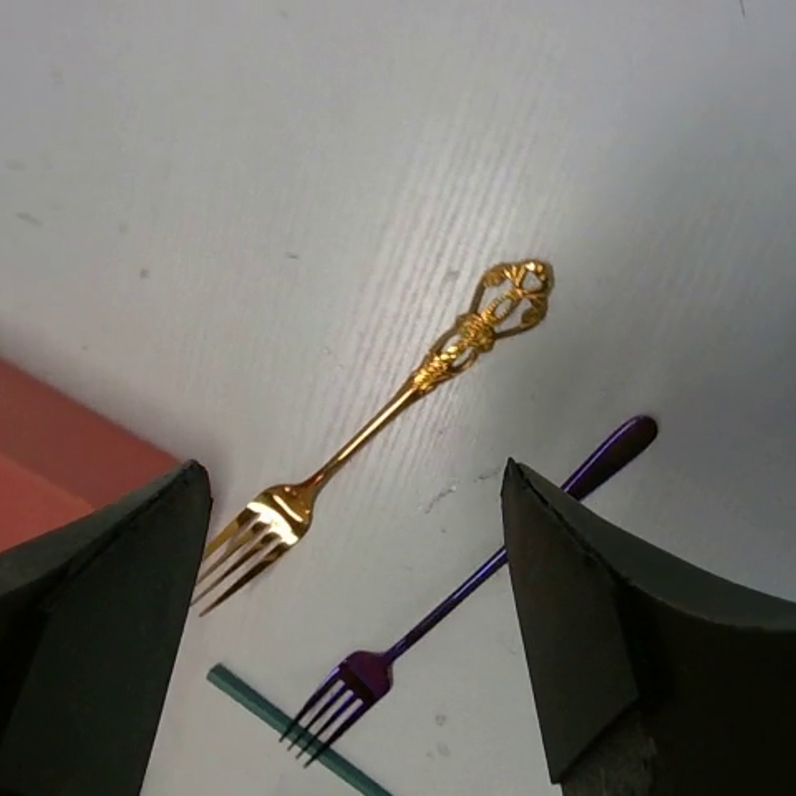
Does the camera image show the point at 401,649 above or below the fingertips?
below
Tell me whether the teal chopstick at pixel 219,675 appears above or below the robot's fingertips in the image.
below
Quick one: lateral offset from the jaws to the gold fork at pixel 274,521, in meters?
left by 0.043
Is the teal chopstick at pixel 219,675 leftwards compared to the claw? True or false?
true
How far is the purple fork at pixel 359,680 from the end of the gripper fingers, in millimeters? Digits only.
178
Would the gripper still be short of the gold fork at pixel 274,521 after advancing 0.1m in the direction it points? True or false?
false
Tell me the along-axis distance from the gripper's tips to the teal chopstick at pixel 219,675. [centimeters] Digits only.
1.6
